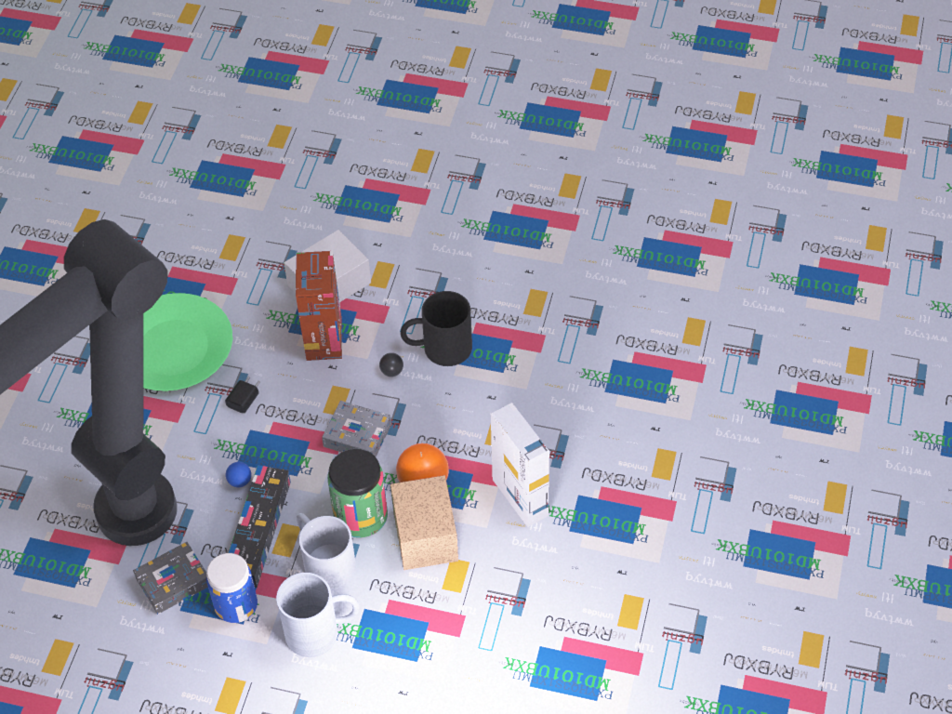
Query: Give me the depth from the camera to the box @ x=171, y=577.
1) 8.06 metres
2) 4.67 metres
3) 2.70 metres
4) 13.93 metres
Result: 3
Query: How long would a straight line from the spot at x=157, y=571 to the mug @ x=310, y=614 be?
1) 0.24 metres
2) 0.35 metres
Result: 1
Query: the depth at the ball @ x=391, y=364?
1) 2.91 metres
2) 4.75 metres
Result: 1
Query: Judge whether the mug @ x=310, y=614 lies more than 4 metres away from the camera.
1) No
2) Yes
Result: 1
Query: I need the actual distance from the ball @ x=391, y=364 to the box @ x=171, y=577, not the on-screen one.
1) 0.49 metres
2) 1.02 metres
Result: 1
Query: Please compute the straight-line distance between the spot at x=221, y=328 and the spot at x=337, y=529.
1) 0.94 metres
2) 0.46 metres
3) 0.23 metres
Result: 2
